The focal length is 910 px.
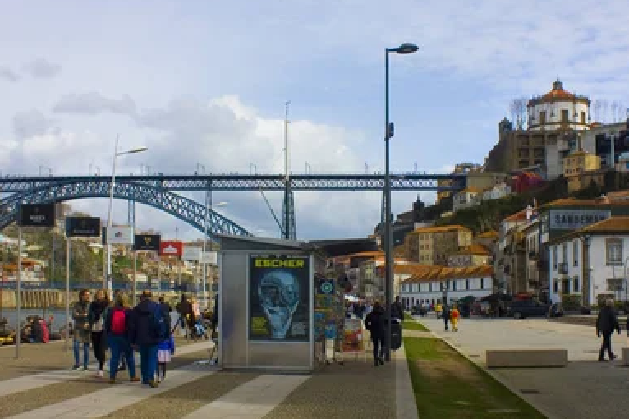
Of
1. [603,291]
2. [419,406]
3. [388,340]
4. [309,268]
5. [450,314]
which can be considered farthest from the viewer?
[603,291]

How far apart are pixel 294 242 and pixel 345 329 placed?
311 inches

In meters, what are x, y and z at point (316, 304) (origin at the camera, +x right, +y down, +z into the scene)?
(0.04, 2.06, 19.68)

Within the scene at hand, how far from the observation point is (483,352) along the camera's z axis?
28859 millimetres

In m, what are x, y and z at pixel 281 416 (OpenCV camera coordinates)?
(-0.44, 2.79, 12.32)

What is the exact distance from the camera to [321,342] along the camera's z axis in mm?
20805

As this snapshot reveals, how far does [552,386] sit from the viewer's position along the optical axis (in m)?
17.7

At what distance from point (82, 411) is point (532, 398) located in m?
7.59

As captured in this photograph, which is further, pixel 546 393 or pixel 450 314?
pixel 450 314

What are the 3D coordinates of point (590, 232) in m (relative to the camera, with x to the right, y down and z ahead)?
(20.95, 1.75, 68.86)

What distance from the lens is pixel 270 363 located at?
749 inches

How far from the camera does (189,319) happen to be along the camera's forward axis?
28836mm

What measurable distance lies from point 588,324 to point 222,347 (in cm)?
3715

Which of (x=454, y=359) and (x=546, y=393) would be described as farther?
(x=454, y=359)

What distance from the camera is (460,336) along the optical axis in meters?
41.7

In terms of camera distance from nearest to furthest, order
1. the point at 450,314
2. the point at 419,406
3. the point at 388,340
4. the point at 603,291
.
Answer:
the point at 419,406
the point at 388,340
the point at 450,314
the point at 603,291

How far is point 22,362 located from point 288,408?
10170mm

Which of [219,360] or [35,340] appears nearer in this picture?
[219,360]

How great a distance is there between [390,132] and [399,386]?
34.0 ft

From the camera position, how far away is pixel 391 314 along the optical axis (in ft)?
79.3

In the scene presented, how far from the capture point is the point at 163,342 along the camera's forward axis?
16.4 m

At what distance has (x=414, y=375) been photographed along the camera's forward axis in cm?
1992

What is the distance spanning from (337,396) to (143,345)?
344 centimetres
